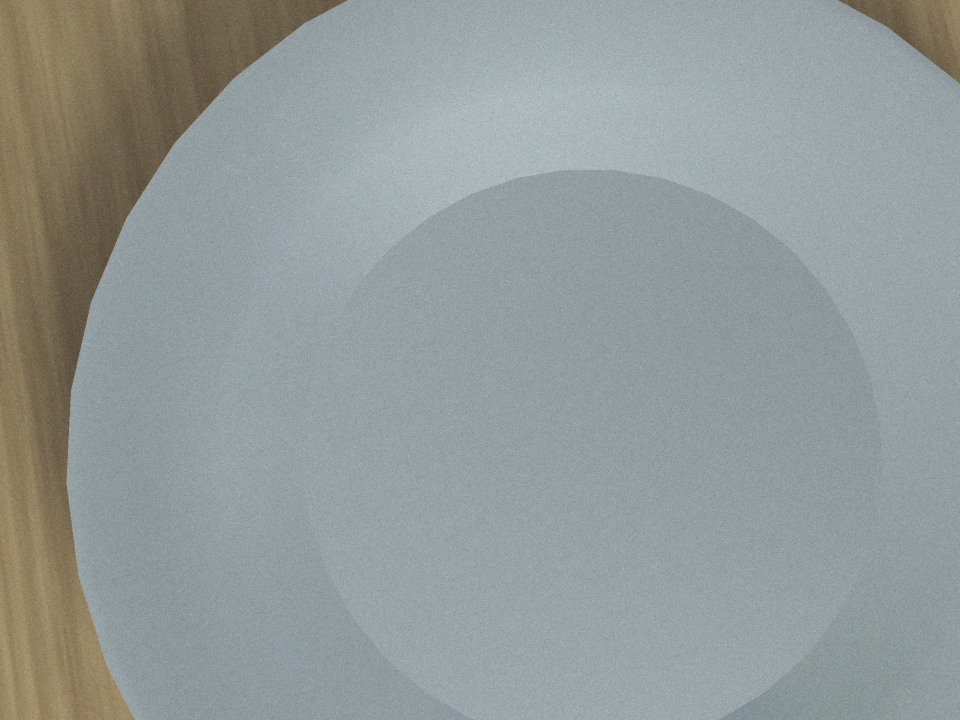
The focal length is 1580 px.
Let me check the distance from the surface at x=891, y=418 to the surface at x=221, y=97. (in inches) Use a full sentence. The direct distance between the surface at x=891, y=418 and the surface at x=221, y=97 works out to 6.8 inches.
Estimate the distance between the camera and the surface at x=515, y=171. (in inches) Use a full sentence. The surface at x=515, y=171 sits 14.9 inches from the camera.
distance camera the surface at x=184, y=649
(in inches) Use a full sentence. Measured from the camera, the surface at x=184, y=649 is 13.7 inches away.
